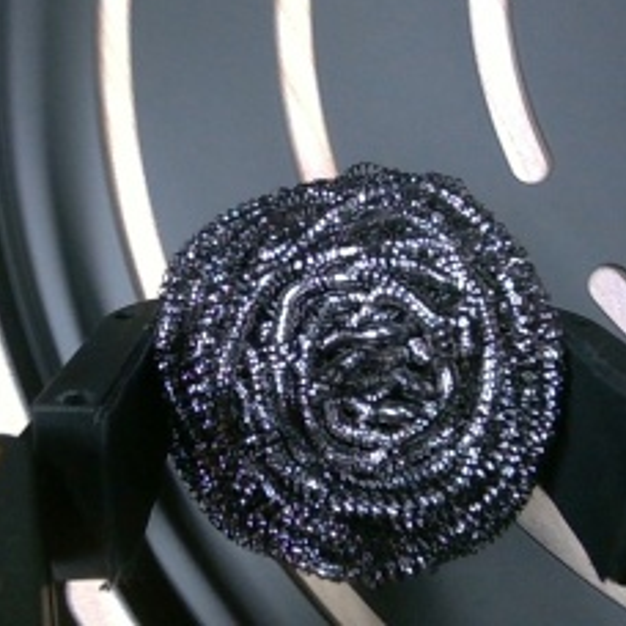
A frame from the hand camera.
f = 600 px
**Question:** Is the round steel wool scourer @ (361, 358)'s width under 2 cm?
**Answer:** no

